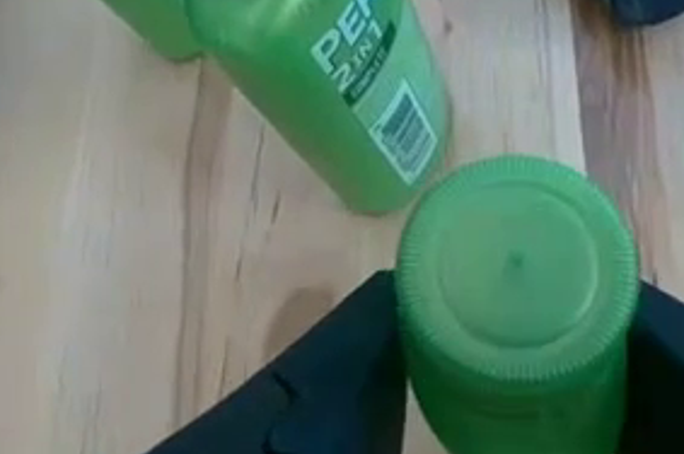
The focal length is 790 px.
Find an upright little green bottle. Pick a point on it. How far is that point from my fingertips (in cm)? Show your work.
Where the fingertips would meet: at (512, 295), depth ≈ 10.9 cm
Upright little green bottle: at (516, 307), depth ≈ 7.9 cm
Ahead = object depth - fingertip depth = 7.9 - 10.9 = -3.0 cm
Right of the fingertips ≈ -0.3 cm
Down from the fingertips ≈ -0.4 cm
Straight-line distance = √(ahead² + right² + down²) = √((-3.0)² + (-0.3)² + (-0.4)²) = 3.0 cm
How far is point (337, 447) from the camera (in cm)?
6.0
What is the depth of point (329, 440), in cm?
6.1
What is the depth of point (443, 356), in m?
0.078
